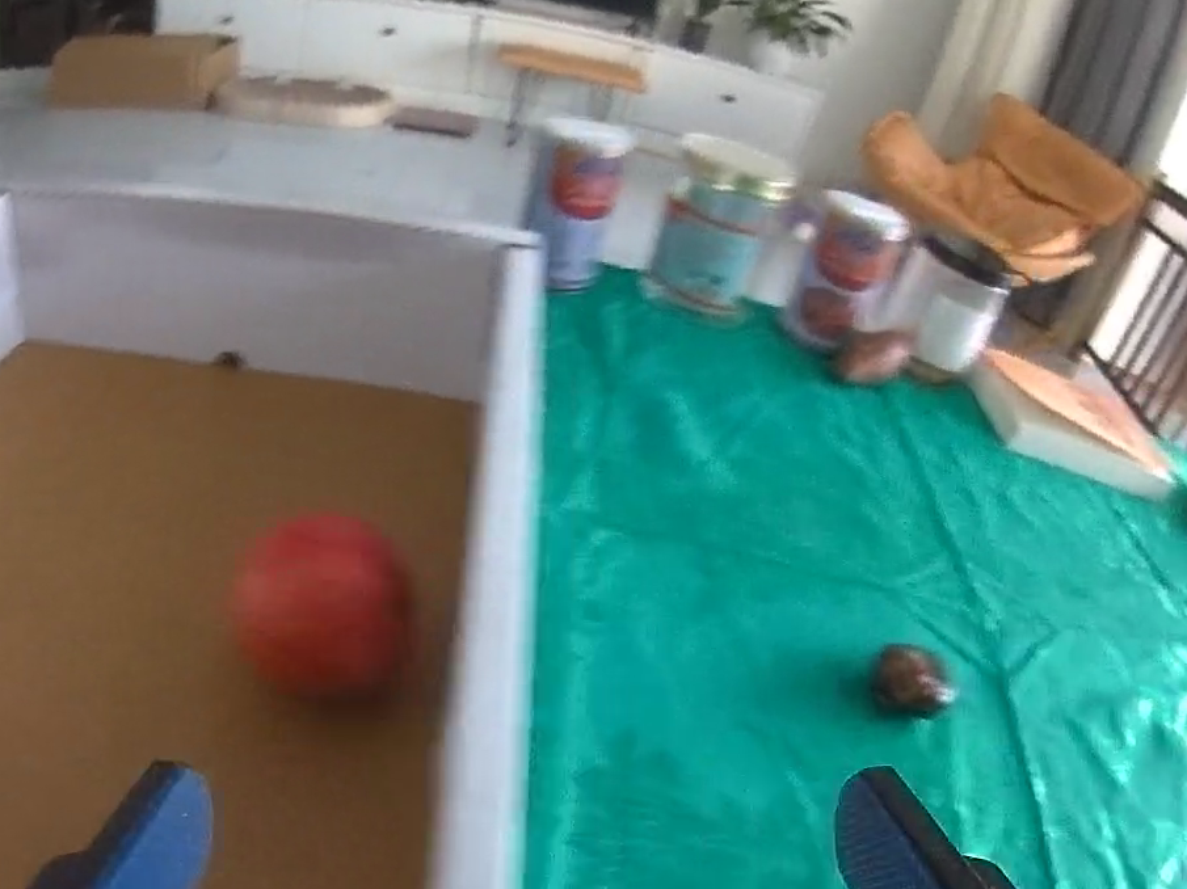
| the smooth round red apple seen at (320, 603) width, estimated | 63 millimeters. |
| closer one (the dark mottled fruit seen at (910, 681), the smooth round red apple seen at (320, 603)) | The smooth round red apple. |
